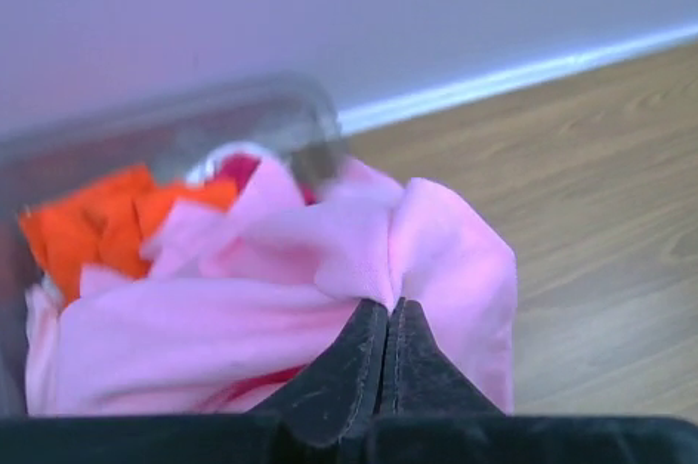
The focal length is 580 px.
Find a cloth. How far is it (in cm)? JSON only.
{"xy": [101, 225], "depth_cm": 50.2}
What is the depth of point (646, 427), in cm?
3.4
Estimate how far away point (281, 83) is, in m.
0.528
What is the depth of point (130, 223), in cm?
50.7
